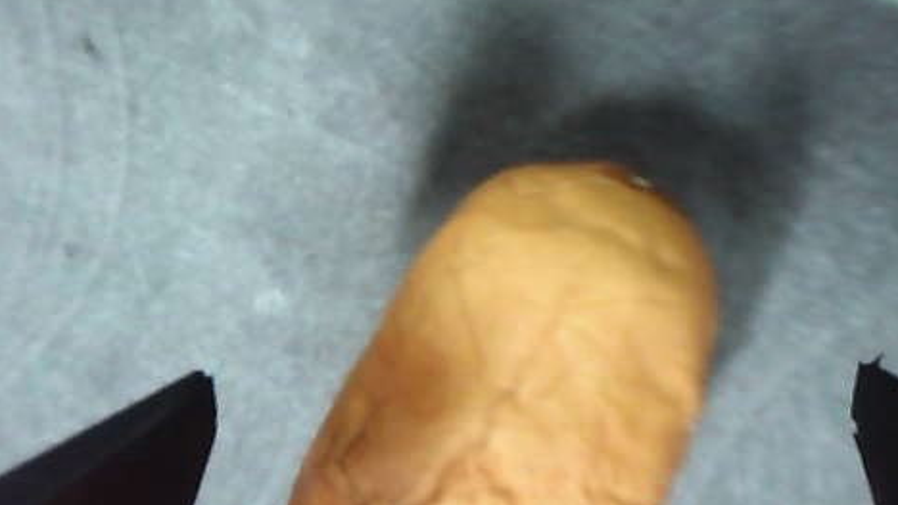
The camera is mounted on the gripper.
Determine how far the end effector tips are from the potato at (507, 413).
1.1 cm
